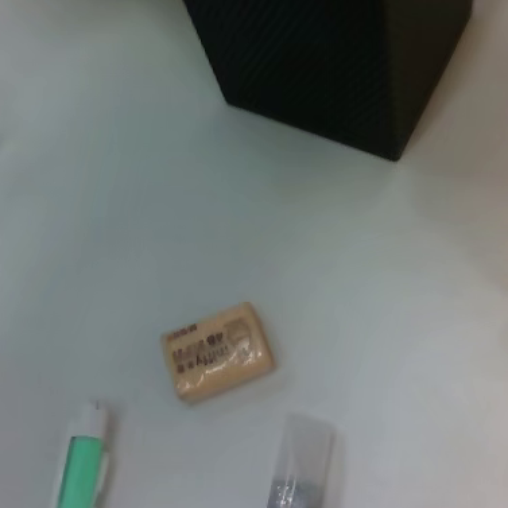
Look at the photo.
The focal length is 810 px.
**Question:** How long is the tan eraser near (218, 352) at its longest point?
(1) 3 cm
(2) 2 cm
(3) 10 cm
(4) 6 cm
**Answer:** 1

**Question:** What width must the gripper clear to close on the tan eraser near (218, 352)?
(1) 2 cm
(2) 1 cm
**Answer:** 1

